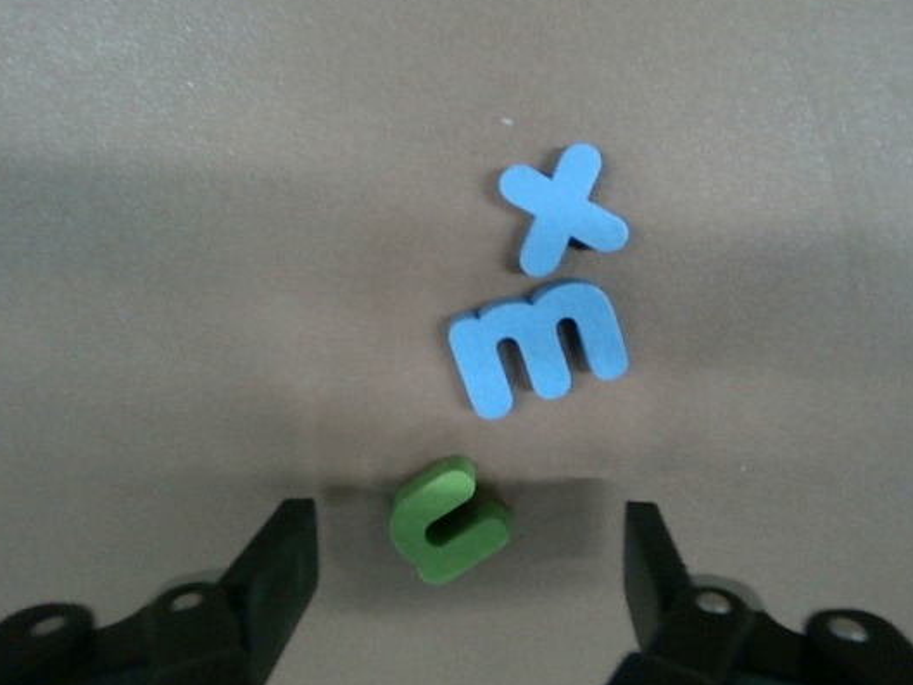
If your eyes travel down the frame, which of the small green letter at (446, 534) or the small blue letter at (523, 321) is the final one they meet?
The small green letter.
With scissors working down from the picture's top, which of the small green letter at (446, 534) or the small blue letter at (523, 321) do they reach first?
The small blue letter.
